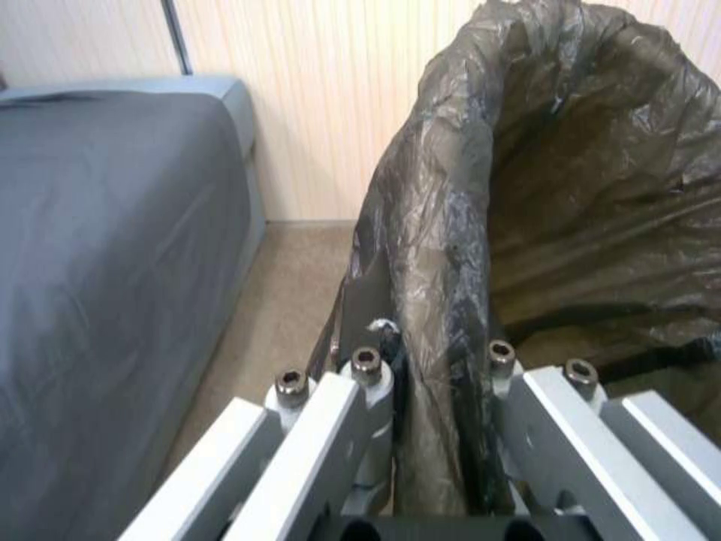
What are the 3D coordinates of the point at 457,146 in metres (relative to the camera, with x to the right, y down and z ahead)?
(0.033, -0.032, 0.127)

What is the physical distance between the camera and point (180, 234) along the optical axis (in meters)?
0.504

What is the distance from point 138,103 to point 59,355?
0.441m

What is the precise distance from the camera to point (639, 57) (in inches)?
6.73

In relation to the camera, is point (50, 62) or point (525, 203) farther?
point (50, 62)

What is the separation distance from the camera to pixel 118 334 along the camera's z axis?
396 mm

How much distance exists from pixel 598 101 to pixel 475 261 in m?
0.126

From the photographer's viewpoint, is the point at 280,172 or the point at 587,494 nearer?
the point at 587,494

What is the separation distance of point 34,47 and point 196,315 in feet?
2.132

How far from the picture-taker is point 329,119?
0.788m

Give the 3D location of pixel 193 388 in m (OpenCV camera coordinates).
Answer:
(-0.269, 0.139, 0.596)

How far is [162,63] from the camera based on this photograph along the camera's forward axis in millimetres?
767

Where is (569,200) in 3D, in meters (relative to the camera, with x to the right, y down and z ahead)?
(0.119, -0.031, 0.211)

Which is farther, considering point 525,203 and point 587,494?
point 525,203

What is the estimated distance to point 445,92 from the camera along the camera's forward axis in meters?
0.137

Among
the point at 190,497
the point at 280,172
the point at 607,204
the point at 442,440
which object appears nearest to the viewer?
the point at 190,497

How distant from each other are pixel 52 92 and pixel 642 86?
935 millimetres

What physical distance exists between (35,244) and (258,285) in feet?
1.401

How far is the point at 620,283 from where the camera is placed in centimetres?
21.6

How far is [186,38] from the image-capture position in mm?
742

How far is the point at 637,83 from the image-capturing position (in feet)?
0.583

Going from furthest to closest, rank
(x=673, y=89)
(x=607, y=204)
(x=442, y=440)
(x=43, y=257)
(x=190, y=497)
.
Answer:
(x=43, y=257)
(x=607, y=204)
(x=673, y=89)
(x=442, y=440)
(x=190, y=497)

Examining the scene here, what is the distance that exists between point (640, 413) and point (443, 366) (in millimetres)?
46
